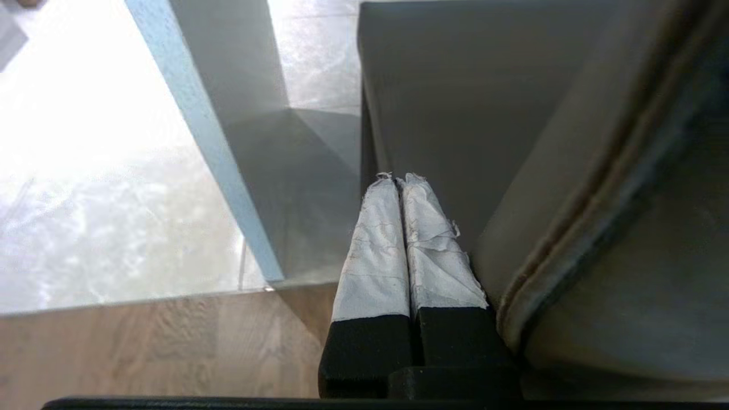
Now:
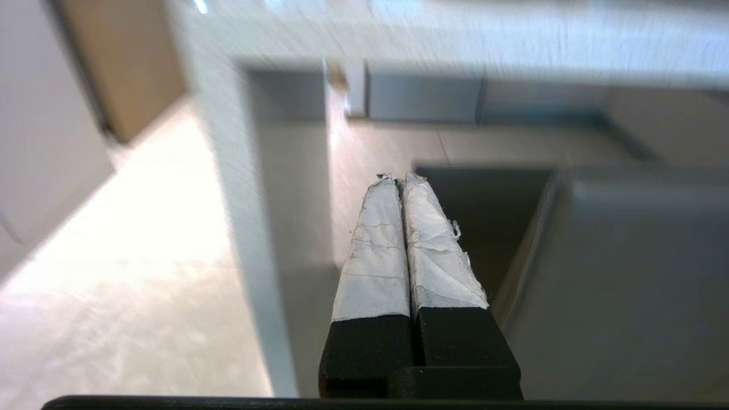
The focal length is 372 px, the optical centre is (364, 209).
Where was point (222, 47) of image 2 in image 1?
out of view
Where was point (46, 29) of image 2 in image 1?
out of view
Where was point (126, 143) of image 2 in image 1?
[34, 7]
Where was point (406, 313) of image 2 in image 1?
on the gripper
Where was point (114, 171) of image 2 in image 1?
[24, 36]
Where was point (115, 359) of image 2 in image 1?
[75, 214]
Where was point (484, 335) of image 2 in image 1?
on the gripper
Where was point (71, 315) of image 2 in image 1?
[17, 182]
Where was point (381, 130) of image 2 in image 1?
out of view
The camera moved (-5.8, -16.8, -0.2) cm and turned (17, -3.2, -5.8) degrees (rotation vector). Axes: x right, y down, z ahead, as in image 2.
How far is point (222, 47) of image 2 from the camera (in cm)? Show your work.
In image 1: out of view, so can't triangulate
Depth by eye ~ 27.4 cm
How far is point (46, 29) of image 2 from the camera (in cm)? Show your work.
In image 1: out of view, so can't triangulate
Depth by eye ~ 130.4 cm
